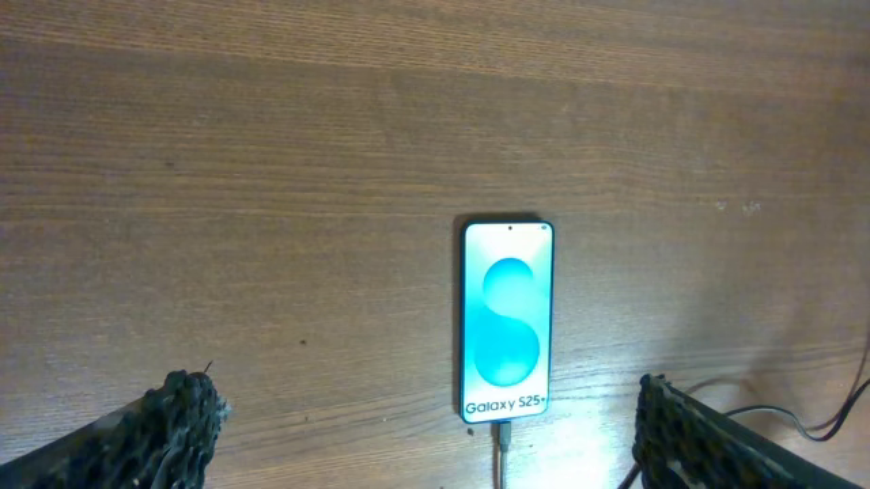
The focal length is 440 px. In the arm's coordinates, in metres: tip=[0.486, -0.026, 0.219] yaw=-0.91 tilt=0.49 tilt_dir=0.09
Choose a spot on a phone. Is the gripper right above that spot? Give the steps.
Phone: at (506, 246)
Where the gripper would land: (346, 276)
Offset right in the picture ≈ 0.119 m
Offset up in the picture ≈ 0.021 m
Picture right, in the arm's axes = (cos(yaw), sin(yaw)) = (cos(-0.91), sin(-0.91)) = (0.614, -0.790)
Picture up, in the arm's axes = (-sin(yaw), cos(yaw)) = (0.790, 0.614)
Move = offset right * picture right + offset up * picture up = 0.119 * (0.614, -0.790) + 0.021 * (0.790, 0.614) = (0.090, -0.081) m
Target = tip + move = (0.486, -0.026) + (0.090, -0.081) = (0.576, -0.107) m
Distance to move = sqrt(0.090^2 + (-0.081)^2) = 0.121 m
Lined up (within 0.02 m)? 0.121 >= 0.02, so no
